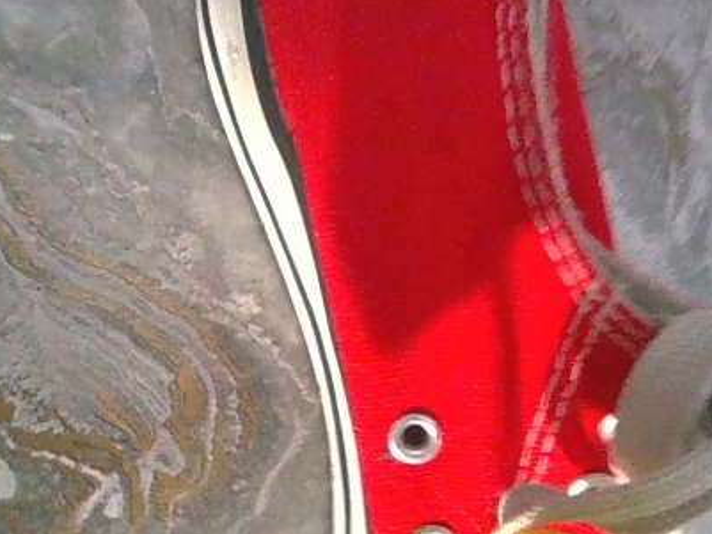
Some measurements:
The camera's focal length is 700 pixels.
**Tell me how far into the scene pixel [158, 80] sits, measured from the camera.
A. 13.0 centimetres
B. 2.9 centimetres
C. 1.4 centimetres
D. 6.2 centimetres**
A

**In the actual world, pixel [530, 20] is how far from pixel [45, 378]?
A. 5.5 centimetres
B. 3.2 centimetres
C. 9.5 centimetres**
C

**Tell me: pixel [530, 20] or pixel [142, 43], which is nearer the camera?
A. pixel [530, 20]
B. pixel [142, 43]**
A

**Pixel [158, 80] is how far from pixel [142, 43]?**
0.7 centimetres.

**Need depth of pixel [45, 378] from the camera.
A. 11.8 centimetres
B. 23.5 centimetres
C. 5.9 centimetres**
A

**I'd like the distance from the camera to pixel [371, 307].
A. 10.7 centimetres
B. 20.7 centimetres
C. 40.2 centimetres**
A

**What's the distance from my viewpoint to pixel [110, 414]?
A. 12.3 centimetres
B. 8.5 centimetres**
A

